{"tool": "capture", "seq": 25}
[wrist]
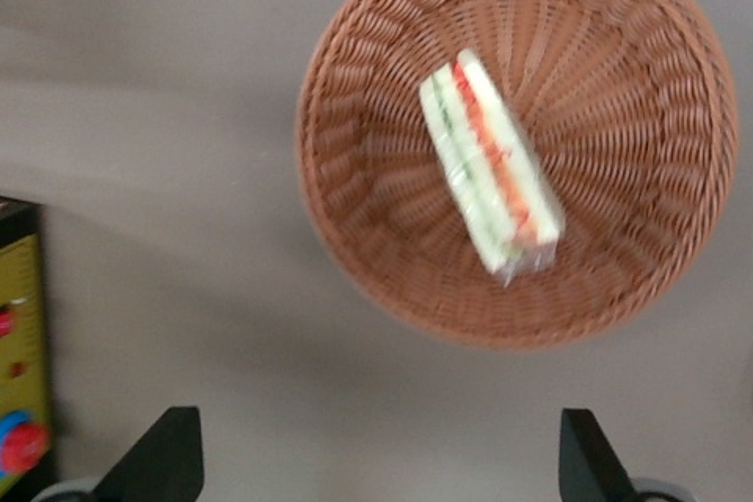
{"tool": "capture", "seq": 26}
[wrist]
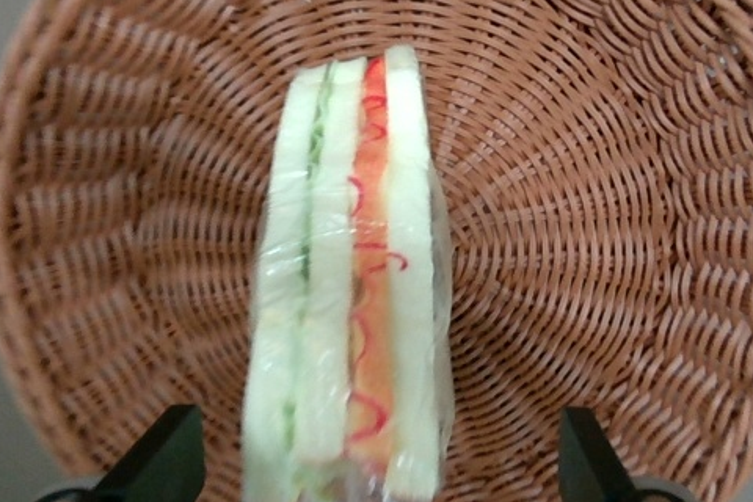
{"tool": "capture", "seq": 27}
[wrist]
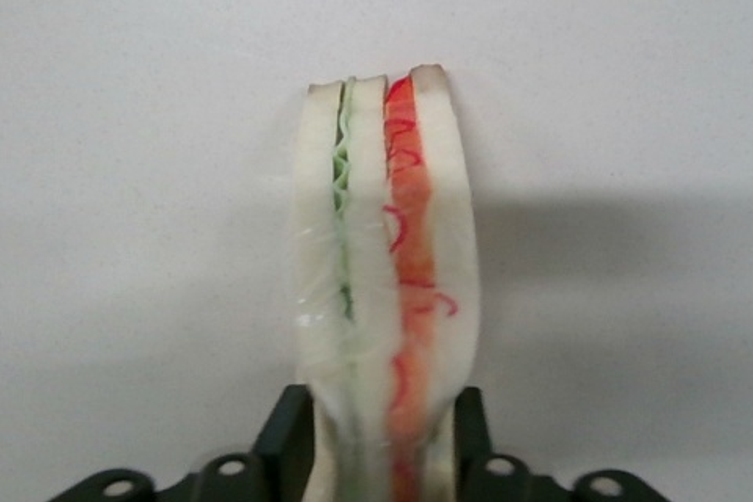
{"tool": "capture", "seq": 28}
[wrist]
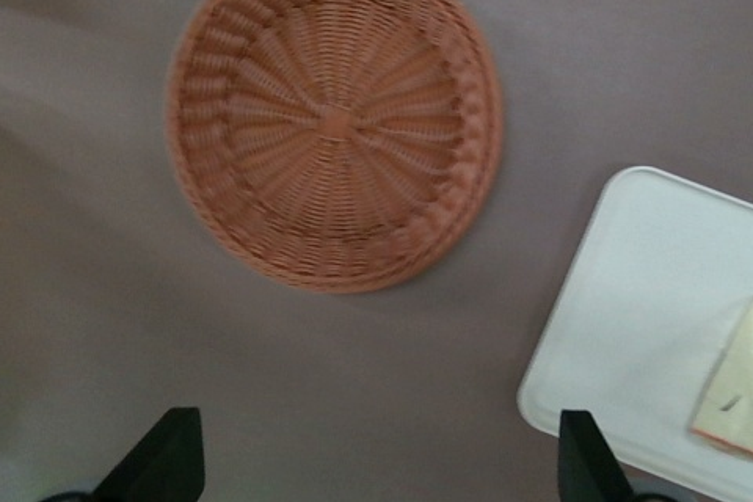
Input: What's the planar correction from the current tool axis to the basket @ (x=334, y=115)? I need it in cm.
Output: 7.2 centimeters to the left / 8.2 centimeters up.
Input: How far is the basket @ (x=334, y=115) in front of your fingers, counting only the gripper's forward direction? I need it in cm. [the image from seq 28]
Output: 40.5 centimeters.
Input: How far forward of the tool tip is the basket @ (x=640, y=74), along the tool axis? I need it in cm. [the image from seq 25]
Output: 27.8 centimeters.
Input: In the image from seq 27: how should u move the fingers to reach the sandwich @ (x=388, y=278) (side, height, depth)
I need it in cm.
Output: 0.2 centimeters to the right / 4.0 centimeters up / 0.6 centimeters back.
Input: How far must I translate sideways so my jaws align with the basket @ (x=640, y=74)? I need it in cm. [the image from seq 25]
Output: 15.9 centimeters to the right.
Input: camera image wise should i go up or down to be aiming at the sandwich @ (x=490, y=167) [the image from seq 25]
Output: Up.
